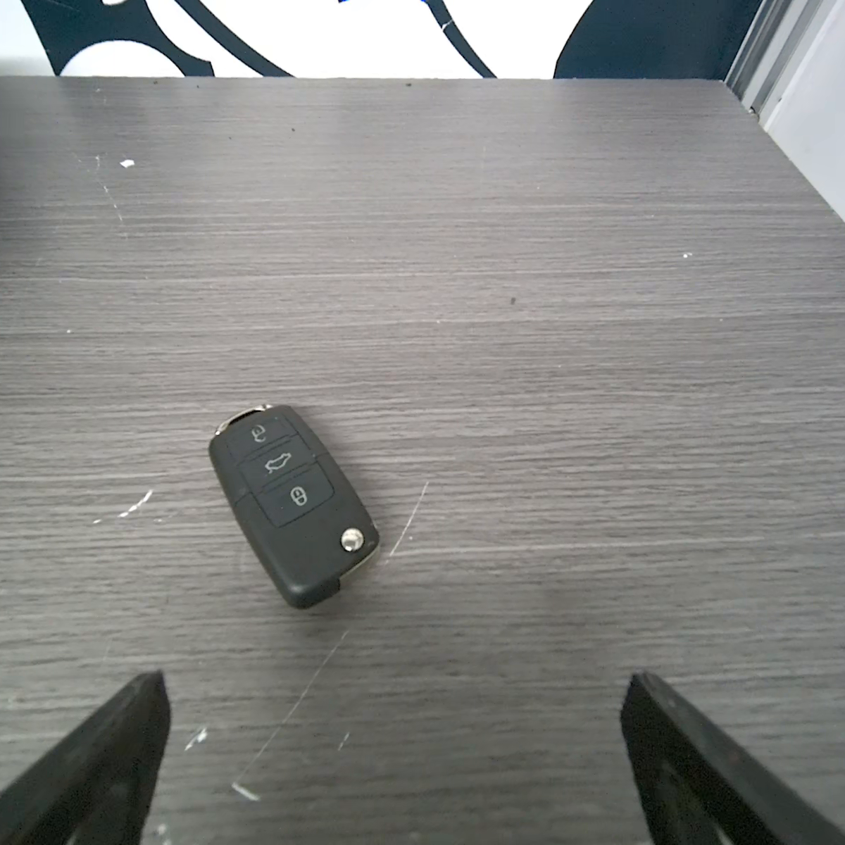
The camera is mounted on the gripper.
Would you say the plain black car key is left or right of the gripper?
Answer: left
Along the viewing direction, how far away is the plain black car key, in inches? Digits only.
Answer: 5.8
